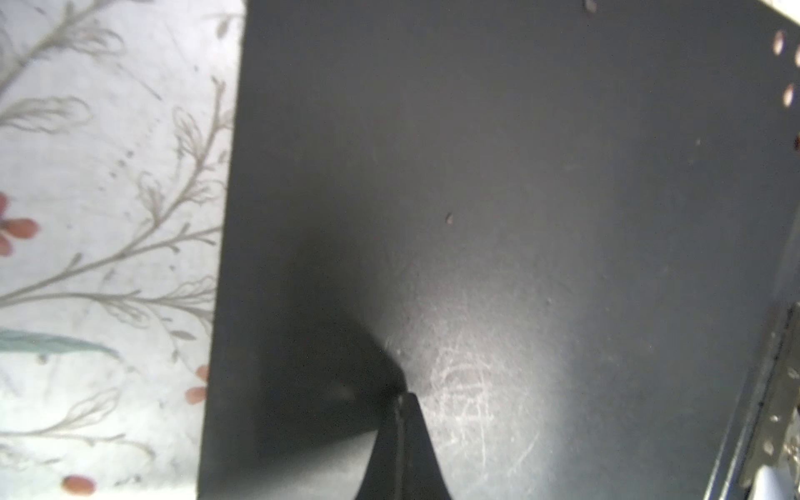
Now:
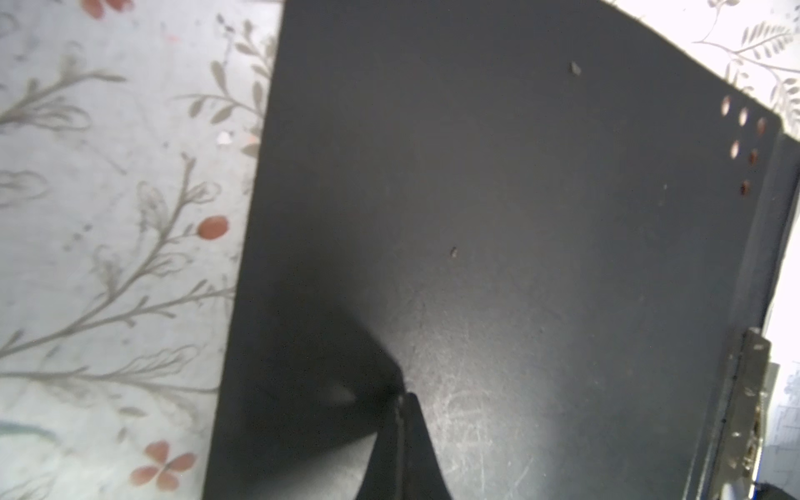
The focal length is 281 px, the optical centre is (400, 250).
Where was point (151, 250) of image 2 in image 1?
[189, 177]
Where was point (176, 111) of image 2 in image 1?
[204, 32]
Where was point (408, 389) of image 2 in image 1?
moved
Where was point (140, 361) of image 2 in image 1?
[186, 286]
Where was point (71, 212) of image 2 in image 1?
[114, 139]
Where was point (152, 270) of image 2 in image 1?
[191, 197]
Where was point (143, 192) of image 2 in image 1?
[178, 118]
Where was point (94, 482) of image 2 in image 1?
[154, 399]
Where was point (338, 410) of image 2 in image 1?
moved
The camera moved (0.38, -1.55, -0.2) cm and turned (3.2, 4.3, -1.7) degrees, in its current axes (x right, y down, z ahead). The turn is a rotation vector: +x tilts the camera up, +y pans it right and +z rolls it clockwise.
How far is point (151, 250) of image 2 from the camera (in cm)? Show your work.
Match in image 1: (189, 177)
Lens distortion: small
Corrected for the turn = (189, 177) rotated by (-3.2, -4.3, 1.7) degrees = (160, 183)
Disparity in y = 183 - 250 = -67 px
Pixels from centre = 183 - 250 = -67 px
Depth = (focal length * move down - pixels from centre * move ahead) / disparity = (281 * (-1.55) - (-67) * (-0.2)) / (-67) = (-435.55 - 13.4) / (-67) = -448.95 / (-67) = 6.7 cm
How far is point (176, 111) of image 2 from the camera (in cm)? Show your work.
Match in image 1: (204, 32)
Lens distortion: small, but non-square pixels can throw off triangulation
Depth by eye: about 7.0 cm
